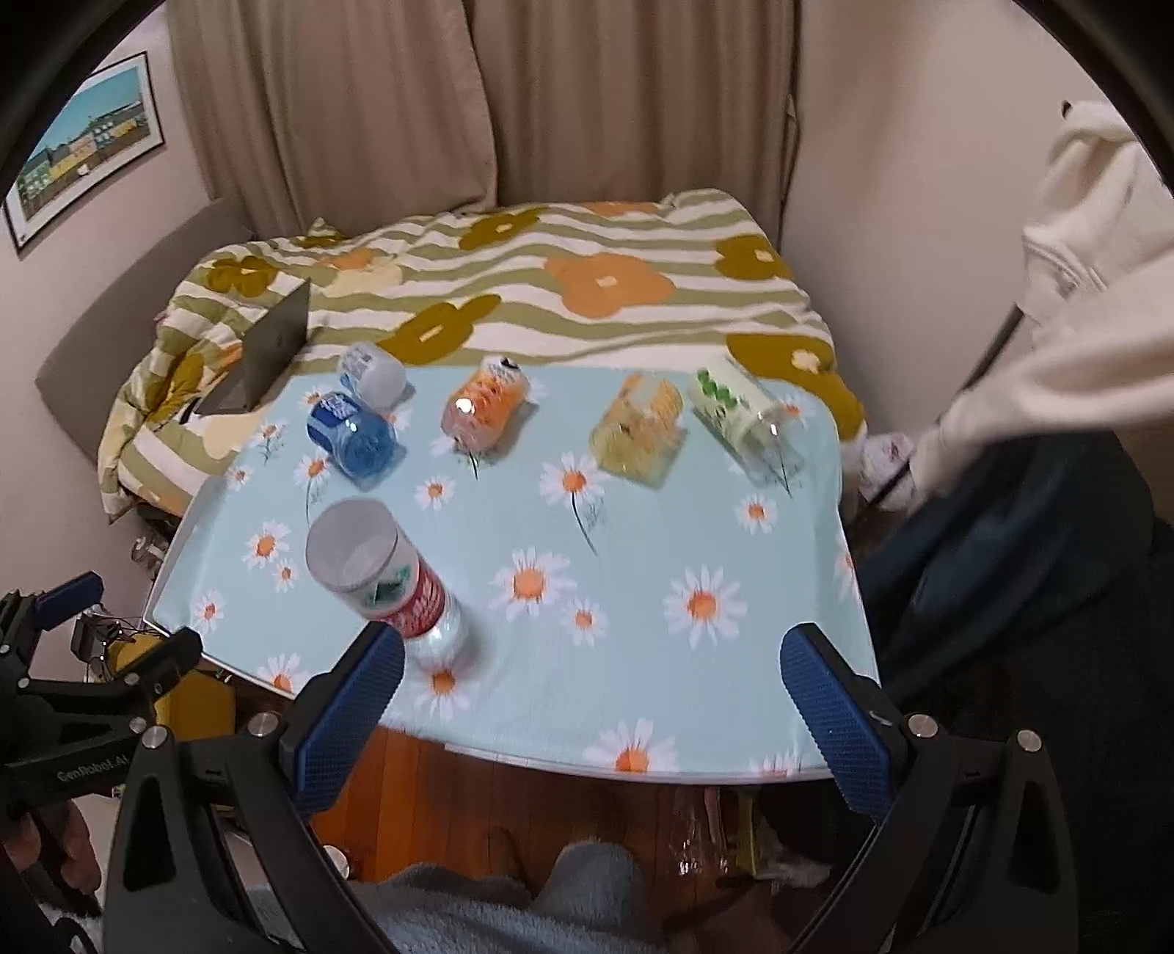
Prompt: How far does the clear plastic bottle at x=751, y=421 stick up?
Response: Approximately 6 cm.

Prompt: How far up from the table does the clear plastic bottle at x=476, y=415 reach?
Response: Approximately 6 cm.

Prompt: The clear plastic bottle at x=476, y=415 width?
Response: Approximately 6 cm.

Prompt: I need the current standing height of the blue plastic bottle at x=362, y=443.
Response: Approximately 6 cm.

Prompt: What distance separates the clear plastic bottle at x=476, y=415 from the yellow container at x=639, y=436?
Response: Approximately 14 cm.

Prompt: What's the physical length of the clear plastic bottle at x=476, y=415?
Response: Approximately 9 cm.

